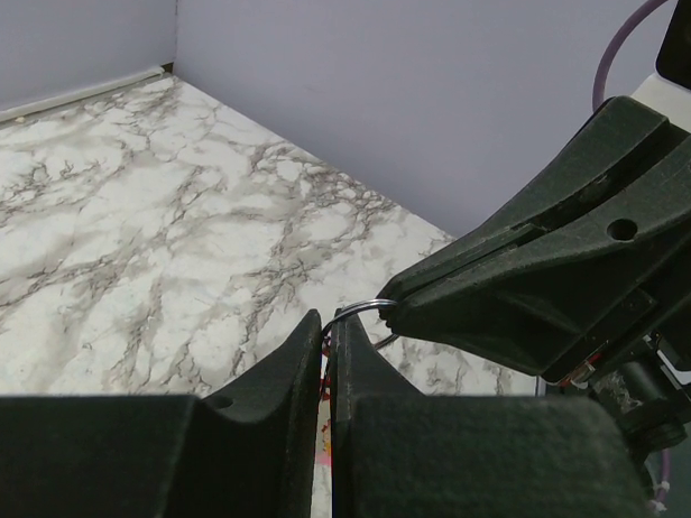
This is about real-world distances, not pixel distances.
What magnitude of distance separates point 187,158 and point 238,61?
24.2 centimetres

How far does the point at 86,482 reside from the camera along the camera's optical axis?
0.097 feet

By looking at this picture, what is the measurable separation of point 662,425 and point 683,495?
0.185 m

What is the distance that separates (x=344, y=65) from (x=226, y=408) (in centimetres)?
68.6

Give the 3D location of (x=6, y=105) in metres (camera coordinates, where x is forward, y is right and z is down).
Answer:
(0.557, -0.428, -0.193)

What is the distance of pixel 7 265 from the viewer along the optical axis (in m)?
0.403

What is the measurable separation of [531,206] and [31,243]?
18.19 inches

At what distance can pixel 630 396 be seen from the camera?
15.37 inches

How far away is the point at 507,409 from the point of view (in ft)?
0.108

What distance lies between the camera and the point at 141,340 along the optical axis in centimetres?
39.8

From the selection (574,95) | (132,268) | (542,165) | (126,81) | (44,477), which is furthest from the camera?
(126,81)

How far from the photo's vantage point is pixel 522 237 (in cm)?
14.6

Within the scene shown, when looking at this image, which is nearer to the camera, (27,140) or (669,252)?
(669,252)

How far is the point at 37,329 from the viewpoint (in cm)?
37.2

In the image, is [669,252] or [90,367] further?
[90,367]

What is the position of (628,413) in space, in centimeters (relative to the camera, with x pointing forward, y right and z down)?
(38.8, 25.6, 13.9)

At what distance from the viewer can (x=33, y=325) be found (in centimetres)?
37.3

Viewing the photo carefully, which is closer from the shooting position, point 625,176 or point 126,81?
point 625,176

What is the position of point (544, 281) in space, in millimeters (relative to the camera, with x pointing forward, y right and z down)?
(152, 70, 8)

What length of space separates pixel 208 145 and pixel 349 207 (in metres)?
0.225

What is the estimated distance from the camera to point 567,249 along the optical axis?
5.50 inches

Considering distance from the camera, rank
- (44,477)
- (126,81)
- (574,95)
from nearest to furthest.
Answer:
(44,477)
(574,95)
(126,81)

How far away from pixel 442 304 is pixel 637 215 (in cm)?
7.1
